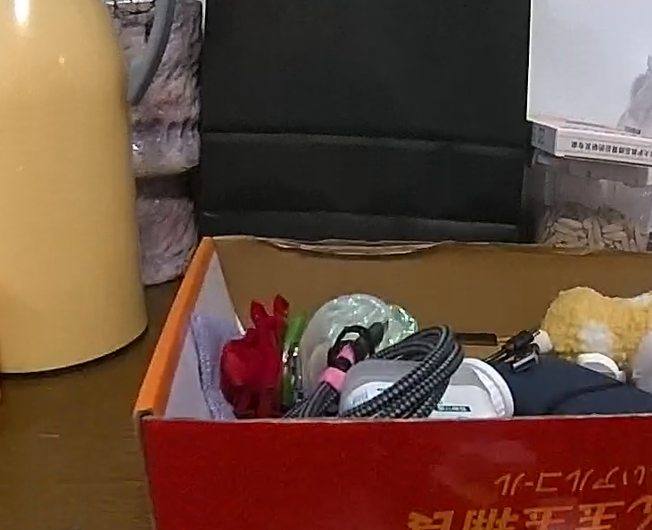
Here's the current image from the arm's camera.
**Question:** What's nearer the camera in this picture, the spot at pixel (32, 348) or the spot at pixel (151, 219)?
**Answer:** spot at pixel (32, 348)

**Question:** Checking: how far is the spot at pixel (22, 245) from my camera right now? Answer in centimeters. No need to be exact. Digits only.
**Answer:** 36

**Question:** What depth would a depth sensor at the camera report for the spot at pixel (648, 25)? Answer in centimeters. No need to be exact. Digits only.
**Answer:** 58

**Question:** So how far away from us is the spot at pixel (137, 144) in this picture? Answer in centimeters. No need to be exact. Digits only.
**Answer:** 50

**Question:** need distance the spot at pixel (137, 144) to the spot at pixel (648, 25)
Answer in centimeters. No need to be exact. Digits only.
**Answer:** 50

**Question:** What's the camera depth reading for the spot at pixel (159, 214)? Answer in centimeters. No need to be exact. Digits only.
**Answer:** 54

